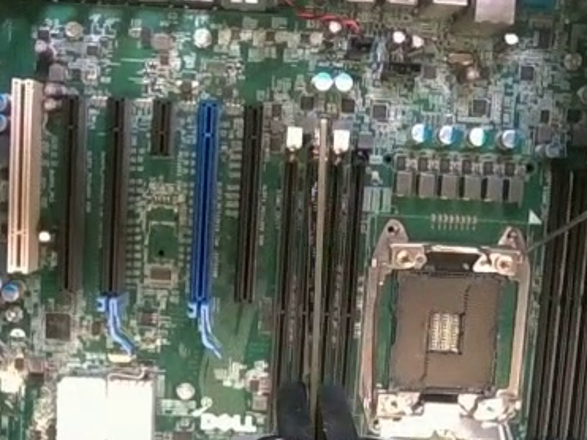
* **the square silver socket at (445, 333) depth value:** 297 mm.
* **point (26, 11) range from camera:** 273 mm.
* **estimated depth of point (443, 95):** 290 mm.
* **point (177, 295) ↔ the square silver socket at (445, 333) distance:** 127 mm.
